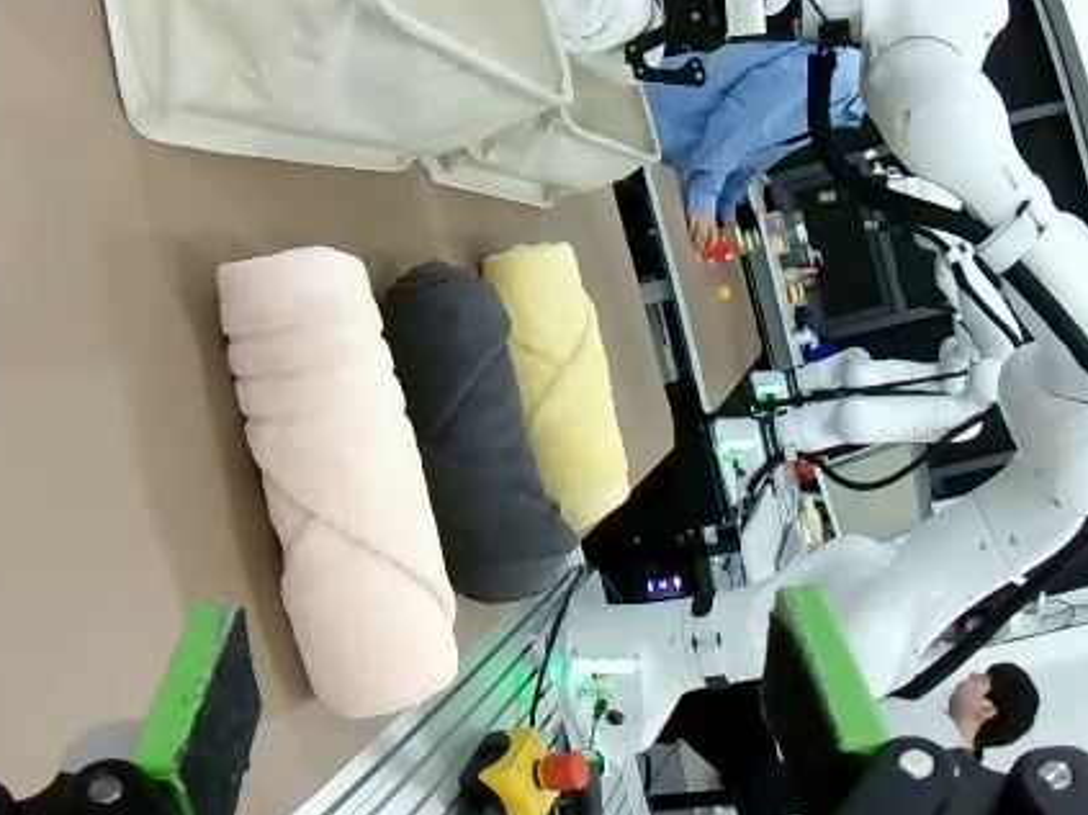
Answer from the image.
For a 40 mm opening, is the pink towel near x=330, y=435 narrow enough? No
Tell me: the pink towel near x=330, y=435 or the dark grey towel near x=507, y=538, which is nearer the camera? The pink towel
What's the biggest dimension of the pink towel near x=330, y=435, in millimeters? 212 mm
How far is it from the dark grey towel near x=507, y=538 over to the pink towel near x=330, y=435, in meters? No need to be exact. 0.17 m
